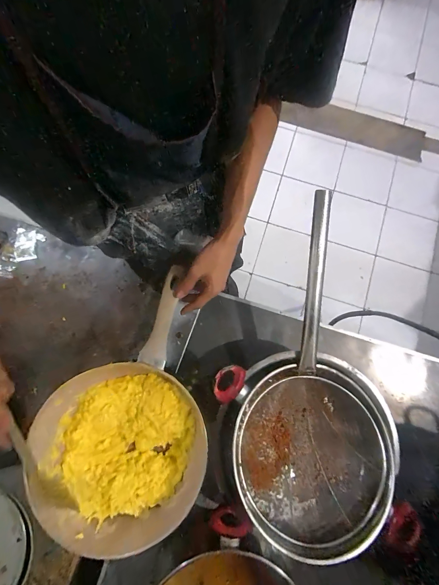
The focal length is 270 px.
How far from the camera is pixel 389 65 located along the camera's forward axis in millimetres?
1565

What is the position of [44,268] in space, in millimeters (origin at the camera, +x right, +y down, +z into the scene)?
(-467, -63, 721)

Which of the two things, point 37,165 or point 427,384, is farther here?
point 427,384

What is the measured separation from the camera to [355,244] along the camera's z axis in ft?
4.571

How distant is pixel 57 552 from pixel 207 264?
741 millimetres

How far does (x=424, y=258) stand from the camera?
4.396ft

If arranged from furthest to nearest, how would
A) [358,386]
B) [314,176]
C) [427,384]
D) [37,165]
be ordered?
[314,176] → [427,384] → [358,386] → [37,165]

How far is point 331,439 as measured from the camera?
0.591 m

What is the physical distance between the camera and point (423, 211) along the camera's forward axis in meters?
1.366

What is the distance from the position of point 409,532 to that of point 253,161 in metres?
0.785

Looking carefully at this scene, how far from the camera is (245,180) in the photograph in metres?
0.403

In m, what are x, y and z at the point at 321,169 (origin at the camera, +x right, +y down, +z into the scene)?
(0.525, -0.629, 1.387)

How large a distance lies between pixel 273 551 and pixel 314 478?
0.573ft

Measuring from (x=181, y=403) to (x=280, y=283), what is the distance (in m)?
0.988

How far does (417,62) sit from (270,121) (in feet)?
6.106

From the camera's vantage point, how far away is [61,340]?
691 mm

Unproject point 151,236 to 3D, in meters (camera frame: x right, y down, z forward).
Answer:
(-0.115, -0.095, 0.458)

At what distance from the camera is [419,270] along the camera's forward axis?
1.337 metres

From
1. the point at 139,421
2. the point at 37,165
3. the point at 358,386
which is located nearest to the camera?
the point at 37,165

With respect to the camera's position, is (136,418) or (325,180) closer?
(136,418)

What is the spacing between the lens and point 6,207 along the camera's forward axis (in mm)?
724

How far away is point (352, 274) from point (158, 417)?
47.40 inches

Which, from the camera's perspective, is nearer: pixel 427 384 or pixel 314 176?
pixel 427 384
